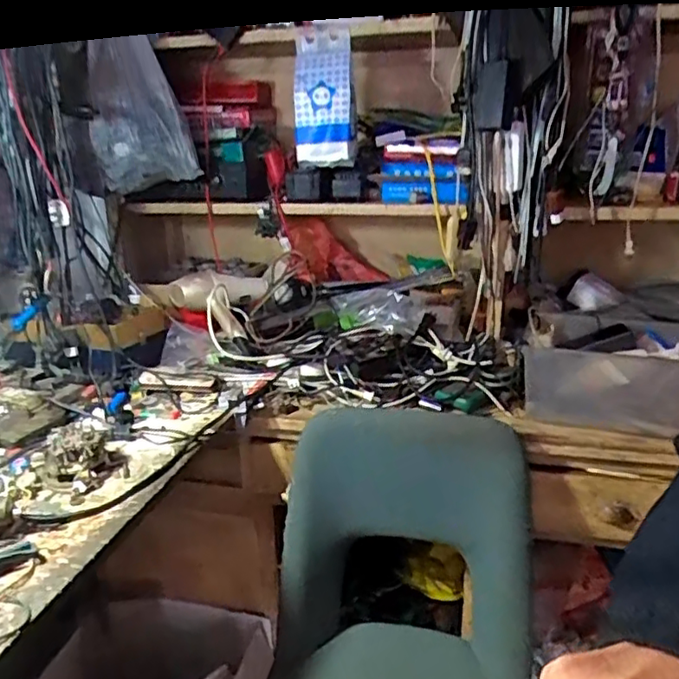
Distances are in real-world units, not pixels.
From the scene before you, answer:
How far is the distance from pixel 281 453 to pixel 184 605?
1.711 feet

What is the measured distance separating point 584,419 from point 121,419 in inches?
32.16

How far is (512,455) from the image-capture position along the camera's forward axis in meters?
1.034

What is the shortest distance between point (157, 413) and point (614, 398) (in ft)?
2.658

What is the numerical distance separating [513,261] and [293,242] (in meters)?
0.555

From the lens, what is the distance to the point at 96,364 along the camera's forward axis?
1.306 m

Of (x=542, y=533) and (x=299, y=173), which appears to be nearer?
(x=542, y=533)

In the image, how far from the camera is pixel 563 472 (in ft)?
3.466

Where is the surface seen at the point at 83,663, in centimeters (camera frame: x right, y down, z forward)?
(-55.1, 69.9, 133.7)

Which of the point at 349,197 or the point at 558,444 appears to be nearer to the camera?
the point at 558,444

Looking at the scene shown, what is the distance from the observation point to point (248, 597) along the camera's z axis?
143.5cm

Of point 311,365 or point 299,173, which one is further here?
point 299,173

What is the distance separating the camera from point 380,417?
1.104m

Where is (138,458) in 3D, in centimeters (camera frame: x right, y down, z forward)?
(-32.4, 19.1, 99.8)

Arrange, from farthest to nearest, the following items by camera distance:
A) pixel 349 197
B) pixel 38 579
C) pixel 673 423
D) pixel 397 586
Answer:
pixel 397 586 → pixel 349 197 → pixel 673 423 → pixel 38 579

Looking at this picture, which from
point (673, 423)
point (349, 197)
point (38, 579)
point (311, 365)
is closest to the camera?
point (38, 579)

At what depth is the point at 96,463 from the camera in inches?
36.59

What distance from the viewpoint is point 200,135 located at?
5.645 feet

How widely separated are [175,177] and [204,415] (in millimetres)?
917

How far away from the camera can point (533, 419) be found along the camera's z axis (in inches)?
43.86

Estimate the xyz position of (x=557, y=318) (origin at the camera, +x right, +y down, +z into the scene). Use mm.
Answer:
(433, -42, 1233)

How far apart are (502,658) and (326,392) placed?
1.832 feet

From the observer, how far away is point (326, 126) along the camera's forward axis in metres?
1.368
